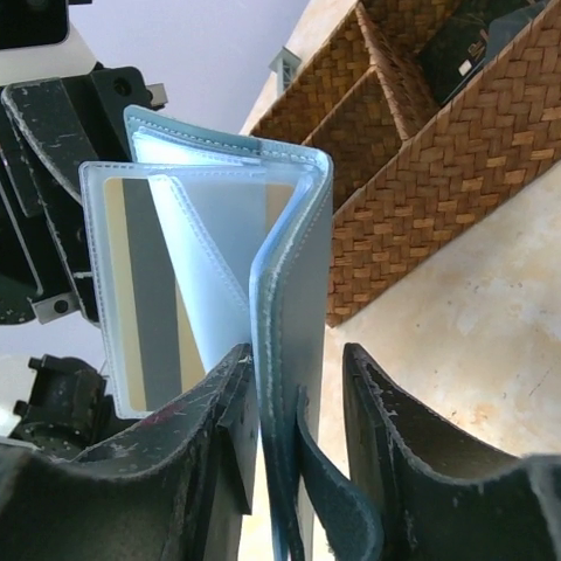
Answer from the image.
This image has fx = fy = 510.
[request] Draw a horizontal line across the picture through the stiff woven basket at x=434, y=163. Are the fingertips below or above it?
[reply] below
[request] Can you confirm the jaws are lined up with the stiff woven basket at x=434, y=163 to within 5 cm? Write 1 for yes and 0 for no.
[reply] 0
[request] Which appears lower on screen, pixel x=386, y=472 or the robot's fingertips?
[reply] pixel x=386, y=472
